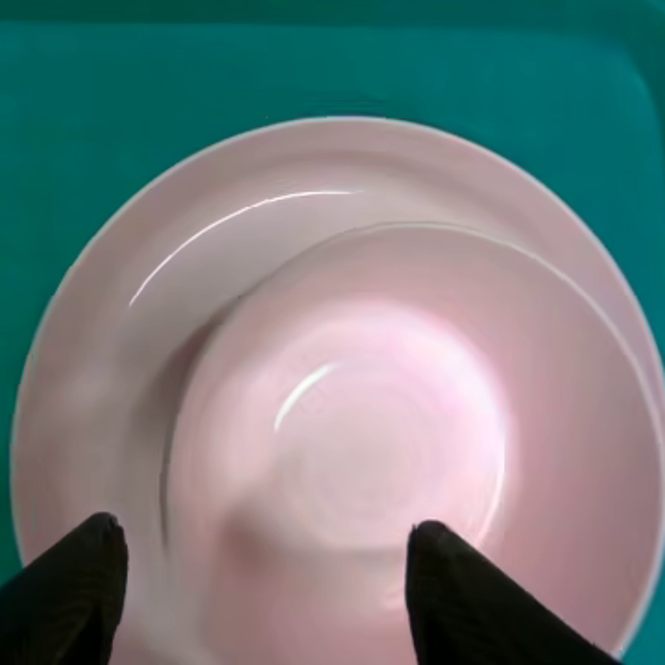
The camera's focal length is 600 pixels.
Query: what's the forward distance to the pale pink bowl near (418, 390) from the fingertips along the gripper's axis
Result: 3.5 inches
Query: Must the end effector translate rightward to align with the pale pink bowl near (418, 390)? Write 1 for yes and 0 for no.
Result: 1
